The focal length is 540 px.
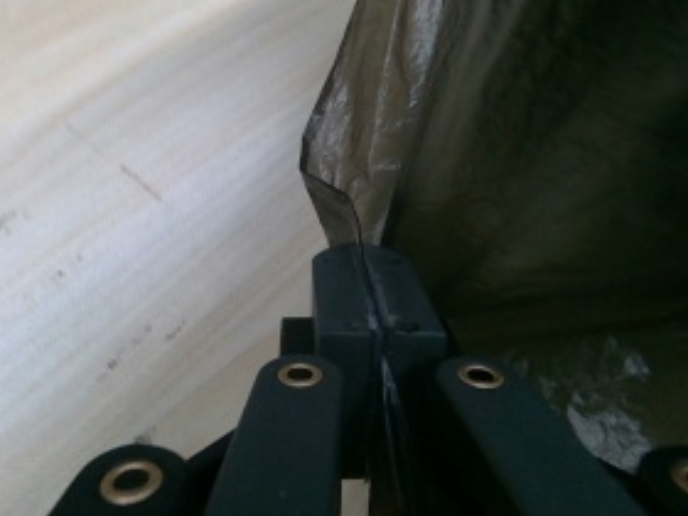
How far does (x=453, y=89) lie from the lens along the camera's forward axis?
0.132 metres

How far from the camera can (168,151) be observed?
7.59 inches

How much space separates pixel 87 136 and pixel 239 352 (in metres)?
0.097

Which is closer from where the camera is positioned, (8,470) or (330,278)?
(330,278)

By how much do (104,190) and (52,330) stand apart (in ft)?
0.170

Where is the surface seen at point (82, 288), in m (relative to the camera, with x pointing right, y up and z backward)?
(-0.081, -0.009, -0.160)

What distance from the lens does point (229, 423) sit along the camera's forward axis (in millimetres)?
154

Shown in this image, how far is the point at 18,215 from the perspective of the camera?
0.165 metres

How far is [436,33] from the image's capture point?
0.130 m

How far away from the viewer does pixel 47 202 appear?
17.0 centimetres

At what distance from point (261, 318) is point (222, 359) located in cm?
1.9

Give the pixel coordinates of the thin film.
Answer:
[367, 143]

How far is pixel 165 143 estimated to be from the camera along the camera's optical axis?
194 millimetres

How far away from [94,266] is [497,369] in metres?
0.135

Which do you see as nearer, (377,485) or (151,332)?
(377,485)

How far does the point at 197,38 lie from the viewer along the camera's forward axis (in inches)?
8.83

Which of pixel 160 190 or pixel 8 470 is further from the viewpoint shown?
pixel 160 190

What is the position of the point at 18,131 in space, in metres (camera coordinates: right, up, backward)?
(-0.114, 0.044, -0.179)
